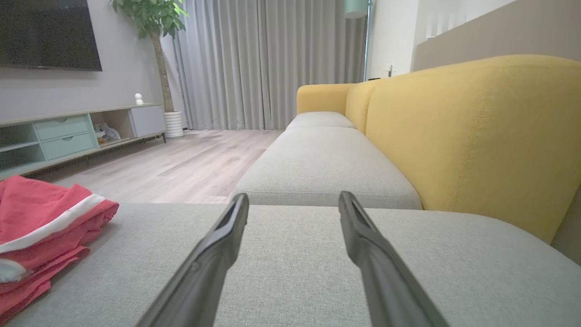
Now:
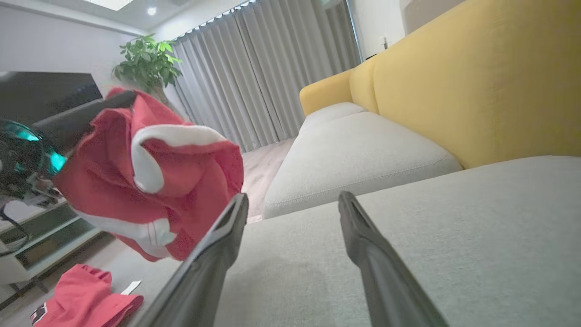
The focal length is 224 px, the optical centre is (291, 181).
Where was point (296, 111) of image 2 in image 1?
[290, 105]
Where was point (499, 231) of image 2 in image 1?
[436, 271]
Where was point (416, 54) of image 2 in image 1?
[414, 93]
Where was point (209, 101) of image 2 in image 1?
[205, 65]
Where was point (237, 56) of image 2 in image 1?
[247, 31]
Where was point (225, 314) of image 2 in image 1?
hidden
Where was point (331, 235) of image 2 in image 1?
[294, 237]
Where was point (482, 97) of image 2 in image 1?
[457, 152]
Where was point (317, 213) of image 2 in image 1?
[285, 212]
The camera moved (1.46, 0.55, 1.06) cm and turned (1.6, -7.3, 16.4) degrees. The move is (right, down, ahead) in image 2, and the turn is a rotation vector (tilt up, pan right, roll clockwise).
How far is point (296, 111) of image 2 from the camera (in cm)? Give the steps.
Match in image 1: (290, 105)
Lens distortion: small
Without the rotation = (290, 105) rotated by (-1.6, 7.3, -16.4) degrees = (298, 111)
Disparity in x = 298 - 296 = 2 px, too small to triangulate
Estimated depth ≈ 357.8 cm
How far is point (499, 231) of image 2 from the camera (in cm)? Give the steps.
Match in image 1: (436, 271)
Lens distortion: too large to triangulate
Estimated depth ≈ 25.6 cm
